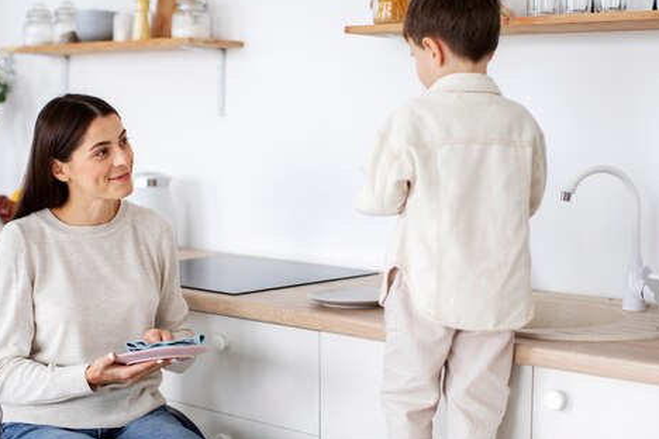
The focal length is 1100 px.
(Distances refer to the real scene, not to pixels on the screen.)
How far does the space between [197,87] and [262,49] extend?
0.28 metres

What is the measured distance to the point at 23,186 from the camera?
2.21 metres

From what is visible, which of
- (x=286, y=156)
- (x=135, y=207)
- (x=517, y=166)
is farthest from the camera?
(x=286, y=156)

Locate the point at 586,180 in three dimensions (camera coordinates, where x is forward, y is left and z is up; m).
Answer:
(2.44, -0.57, 0.09)

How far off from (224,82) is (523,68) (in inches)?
37.8

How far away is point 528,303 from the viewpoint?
1.90 metres

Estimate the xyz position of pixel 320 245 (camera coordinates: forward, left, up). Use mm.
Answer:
(2951, 24, -70)

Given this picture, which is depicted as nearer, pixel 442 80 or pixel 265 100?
pixel 442 80

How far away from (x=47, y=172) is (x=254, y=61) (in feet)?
3.30

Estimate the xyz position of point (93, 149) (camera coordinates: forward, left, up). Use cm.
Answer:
(215, 46, 14)

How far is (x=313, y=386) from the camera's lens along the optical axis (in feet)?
7.43

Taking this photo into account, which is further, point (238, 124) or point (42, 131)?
point (238, 124)

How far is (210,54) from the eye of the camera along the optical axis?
10.3ft

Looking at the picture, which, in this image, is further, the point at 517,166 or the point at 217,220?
the point at 217,220

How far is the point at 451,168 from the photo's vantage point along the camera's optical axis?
1881mm

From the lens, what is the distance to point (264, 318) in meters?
2.33

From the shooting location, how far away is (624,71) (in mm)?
2356

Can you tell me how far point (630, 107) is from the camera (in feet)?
7.74

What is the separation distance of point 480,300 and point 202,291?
31.9 inches

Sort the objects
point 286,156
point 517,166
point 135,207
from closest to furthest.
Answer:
point 517,166 < point 135,207 < point 286,156

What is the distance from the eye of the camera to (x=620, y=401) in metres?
1.83

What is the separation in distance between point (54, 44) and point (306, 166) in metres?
0.96

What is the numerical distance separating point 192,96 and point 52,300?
48.6 inches
